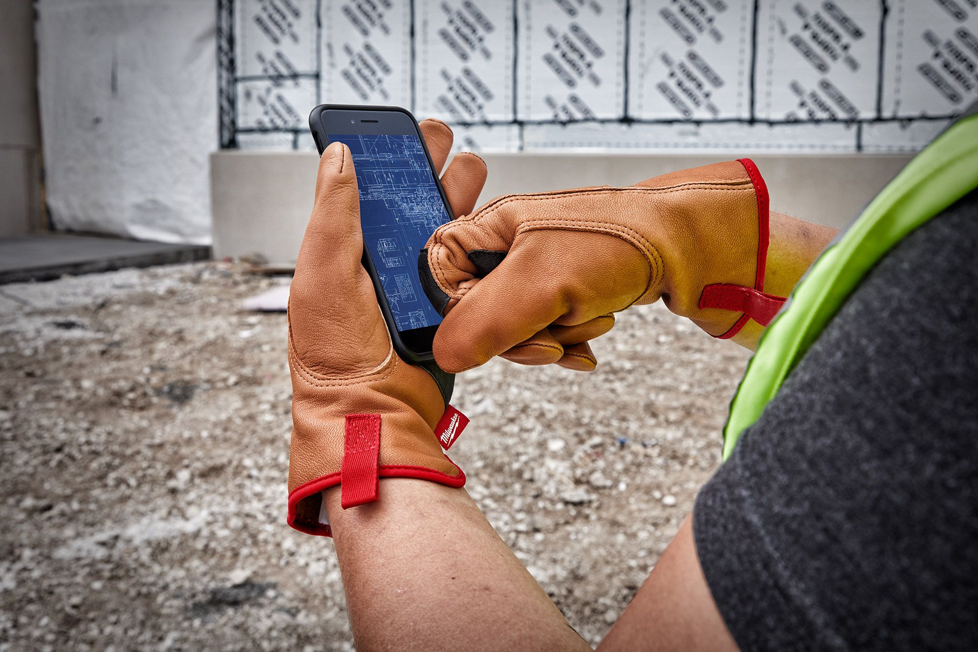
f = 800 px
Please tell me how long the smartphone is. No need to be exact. 146 mm
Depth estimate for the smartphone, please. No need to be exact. 442 mm
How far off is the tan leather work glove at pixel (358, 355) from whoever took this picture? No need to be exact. 391 mm
